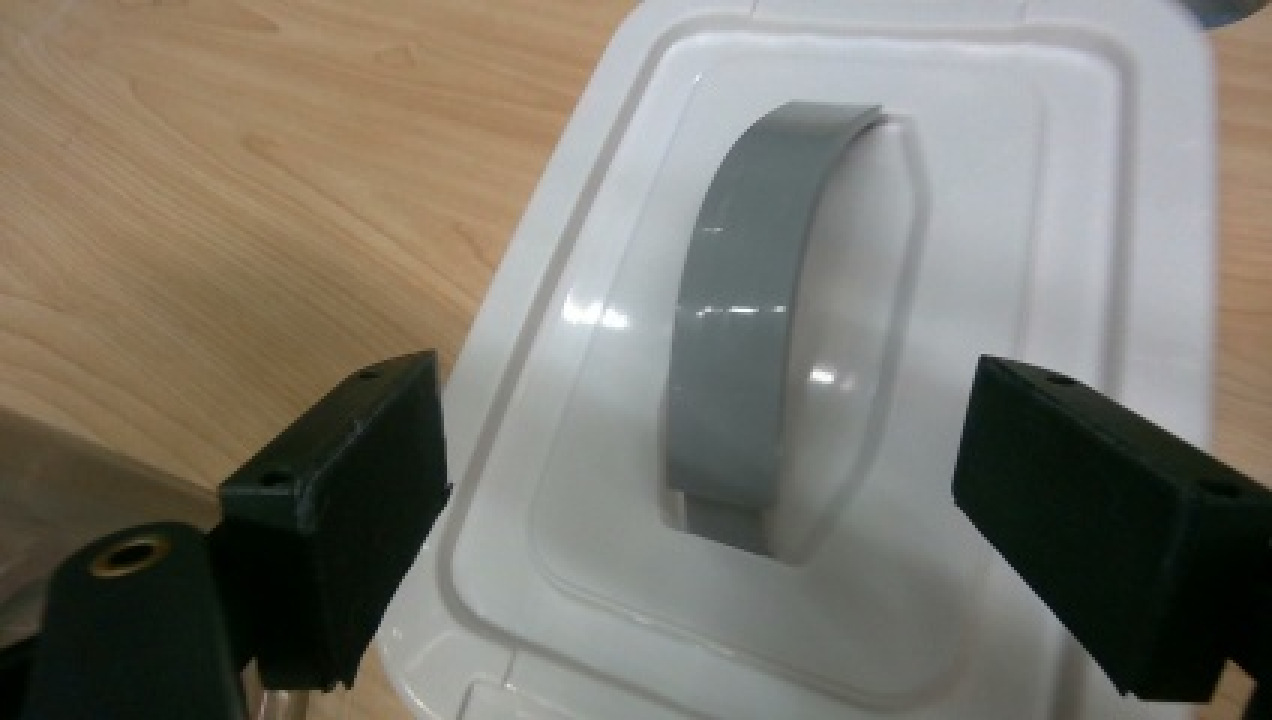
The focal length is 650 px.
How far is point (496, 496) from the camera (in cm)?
17.3
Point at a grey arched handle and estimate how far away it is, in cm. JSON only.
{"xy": [739, 283], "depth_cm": 12.8}
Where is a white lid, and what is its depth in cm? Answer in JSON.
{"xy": [1012, 241], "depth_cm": 16.9}
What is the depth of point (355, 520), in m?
0.071
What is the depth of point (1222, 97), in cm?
17.2
